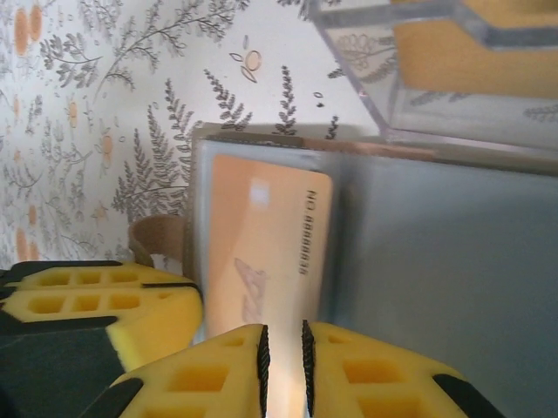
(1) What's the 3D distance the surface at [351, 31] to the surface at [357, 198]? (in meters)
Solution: approx 0.050 meters
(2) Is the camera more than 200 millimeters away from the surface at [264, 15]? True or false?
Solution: False
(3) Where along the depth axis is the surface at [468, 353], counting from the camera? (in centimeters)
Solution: About 8.6 centimeters.
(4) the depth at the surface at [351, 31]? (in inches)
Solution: It's about 4.0 inches away.
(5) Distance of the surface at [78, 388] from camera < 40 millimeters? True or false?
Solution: False
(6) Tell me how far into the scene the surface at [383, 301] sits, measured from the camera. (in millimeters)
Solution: Roughly 98 millimeters from the viewpoint.
